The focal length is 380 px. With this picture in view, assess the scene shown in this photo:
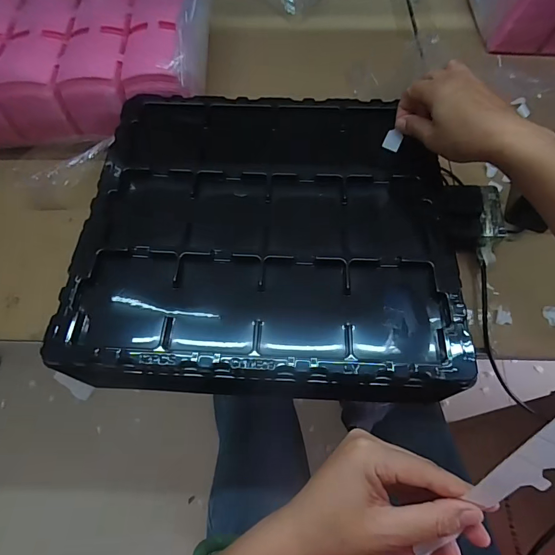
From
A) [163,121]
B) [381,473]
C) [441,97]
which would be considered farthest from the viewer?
[163,121]

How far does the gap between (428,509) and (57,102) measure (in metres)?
0.582

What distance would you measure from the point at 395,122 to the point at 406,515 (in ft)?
1.239

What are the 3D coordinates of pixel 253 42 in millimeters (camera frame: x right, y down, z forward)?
(-42, -414, 667)

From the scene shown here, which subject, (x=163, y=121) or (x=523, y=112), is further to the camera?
(x=523, y=112)

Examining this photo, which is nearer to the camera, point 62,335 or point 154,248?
point 62,335

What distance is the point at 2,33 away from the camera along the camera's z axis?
1.645 feet

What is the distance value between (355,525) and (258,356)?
0.139 metres

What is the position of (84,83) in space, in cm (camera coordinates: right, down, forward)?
(-24.1, -24.3, 47.5)

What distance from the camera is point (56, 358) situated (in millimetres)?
322

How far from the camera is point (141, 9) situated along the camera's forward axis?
1.705ft

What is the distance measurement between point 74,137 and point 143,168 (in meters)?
0.194

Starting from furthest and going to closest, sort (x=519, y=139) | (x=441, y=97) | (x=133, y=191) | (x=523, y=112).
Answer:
1. (x=523, y=112)
2. (x=133, y=191)
3. (x=441, y=97)
4. (x=519, y=139)

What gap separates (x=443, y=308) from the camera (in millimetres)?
349

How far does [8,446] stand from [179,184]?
1.121 meters

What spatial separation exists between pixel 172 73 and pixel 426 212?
339 millimetres

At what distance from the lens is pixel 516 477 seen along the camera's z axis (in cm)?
23.7

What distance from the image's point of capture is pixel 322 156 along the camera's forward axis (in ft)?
1.474

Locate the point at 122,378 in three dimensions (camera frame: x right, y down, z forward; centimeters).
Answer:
(-13.5, 8.8, 33.1)

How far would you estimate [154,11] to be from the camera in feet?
1.692

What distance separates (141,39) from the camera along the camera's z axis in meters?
0.497

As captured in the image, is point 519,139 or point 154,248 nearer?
point 519,139

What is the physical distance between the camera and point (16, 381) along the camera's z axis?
3.645 feet
